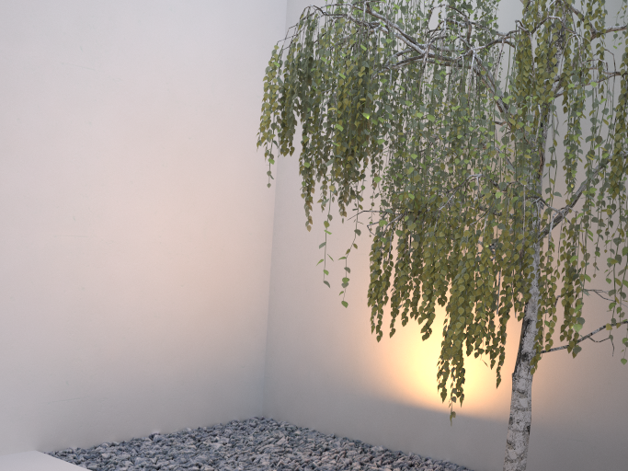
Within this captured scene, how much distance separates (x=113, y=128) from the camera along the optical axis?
184 inches

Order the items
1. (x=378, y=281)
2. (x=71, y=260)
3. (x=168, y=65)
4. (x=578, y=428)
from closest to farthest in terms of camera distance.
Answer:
(x=378, y=281), (x=578, y=428), (x=71, y=260), (x=168, y=65)

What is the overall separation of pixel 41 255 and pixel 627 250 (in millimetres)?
3034

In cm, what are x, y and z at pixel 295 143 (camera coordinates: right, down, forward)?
(-12, -59, 533)

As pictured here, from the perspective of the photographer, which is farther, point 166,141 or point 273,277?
point 273,277

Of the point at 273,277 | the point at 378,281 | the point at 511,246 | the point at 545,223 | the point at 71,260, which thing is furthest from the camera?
the point at 273,277

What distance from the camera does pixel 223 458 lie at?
439cm

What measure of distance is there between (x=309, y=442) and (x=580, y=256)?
2026 mm

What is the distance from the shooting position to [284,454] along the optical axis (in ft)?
14.4

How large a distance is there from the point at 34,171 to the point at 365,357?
2015 millimetres

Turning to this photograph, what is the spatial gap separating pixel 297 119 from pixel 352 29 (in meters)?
2.49

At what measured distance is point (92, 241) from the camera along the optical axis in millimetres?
4603

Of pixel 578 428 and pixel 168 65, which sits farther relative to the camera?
pixel 168 65

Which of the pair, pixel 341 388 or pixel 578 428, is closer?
pixel 578 428

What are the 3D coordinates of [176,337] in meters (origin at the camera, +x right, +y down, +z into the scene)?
(-0.80, 0.62, 4.96)

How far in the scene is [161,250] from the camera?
4.88m

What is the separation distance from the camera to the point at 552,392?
3814mm

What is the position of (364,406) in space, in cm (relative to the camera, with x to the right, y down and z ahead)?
(31, 105, 475)

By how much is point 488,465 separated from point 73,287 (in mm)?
2438

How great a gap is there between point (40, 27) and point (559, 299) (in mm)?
2946

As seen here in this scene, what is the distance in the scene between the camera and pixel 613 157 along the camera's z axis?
2.52 metres

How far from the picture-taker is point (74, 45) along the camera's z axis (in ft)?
14.8

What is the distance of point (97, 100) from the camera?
15.1 ft
